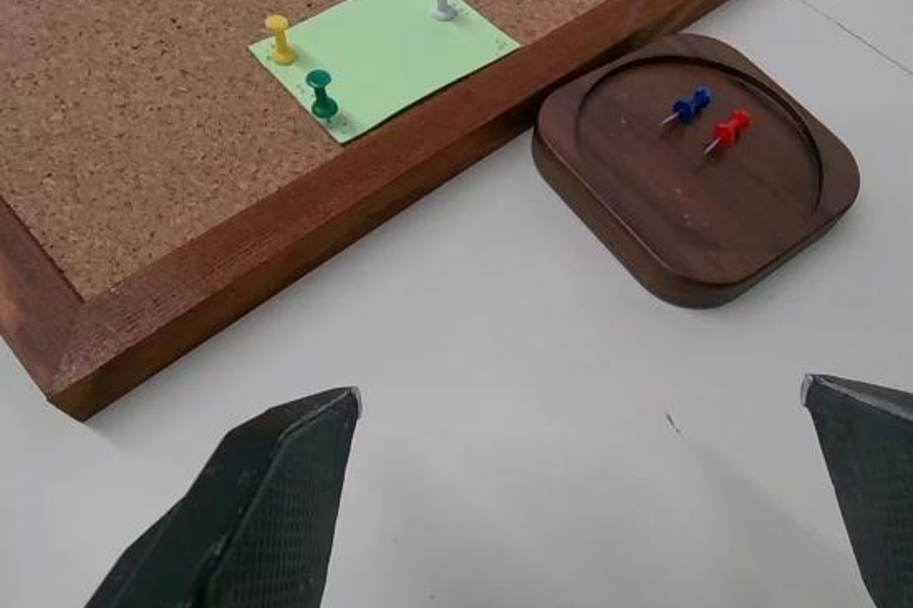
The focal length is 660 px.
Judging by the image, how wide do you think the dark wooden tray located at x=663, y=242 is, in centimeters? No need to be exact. Around 9 centimeters.
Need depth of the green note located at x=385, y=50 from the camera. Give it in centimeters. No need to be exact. Around 21 centimeters.
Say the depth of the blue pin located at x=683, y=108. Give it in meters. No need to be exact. Around 0.21 meters.
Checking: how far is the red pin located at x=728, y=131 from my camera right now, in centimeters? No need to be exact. Around 21 centimeters.
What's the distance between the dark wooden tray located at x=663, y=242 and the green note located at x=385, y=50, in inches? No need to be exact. Around 4 inches.
